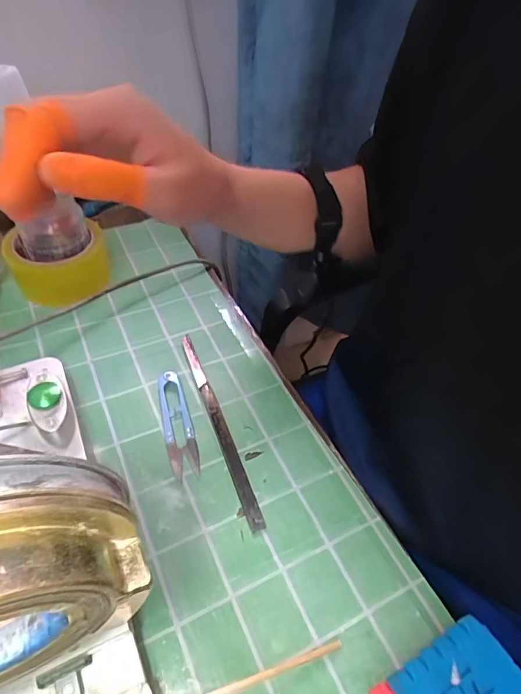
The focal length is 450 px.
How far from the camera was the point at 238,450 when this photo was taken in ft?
1.218

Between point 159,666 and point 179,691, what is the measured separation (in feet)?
0.061

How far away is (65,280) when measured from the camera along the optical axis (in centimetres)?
45.4

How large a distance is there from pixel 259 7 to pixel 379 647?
24.97 inches

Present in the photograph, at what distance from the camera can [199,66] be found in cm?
57.8

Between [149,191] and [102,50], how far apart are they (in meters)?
0.317

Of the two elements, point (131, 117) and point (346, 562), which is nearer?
point (131, 117)

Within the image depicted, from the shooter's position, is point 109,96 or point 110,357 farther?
point 110,357

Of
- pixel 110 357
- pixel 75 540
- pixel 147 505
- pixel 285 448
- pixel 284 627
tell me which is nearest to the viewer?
pixel 75 540

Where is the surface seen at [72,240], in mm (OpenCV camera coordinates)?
(-187, -106, 443)

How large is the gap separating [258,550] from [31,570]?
212 millimetres

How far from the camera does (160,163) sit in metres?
0.254

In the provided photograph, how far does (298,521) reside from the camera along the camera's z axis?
1.105ft

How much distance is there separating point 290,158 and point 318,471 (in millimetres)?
428

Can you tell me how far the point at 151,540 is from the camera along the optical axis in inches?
12.63

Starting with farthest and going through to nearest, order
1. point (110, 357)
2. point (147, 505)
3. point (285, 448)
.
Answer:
1. point (110, 357)
2. point (285, 448)
3. point (147, 505)

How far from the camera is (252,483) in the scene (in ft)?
1.161

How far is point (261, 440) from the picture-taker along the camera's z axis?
0.379m

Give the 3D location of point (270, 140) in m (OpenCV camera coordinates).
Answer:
(0.013, -0.282, 0.609)

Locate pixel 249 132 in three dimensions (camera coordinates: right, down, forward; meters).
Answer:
(-0.015, -0.297, 0.616)

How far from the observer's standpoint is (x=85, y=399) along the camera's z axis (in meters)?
0.393

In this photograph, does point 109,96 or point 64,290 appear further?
point 64,290

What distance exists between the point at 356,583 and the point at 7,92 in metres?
0.460
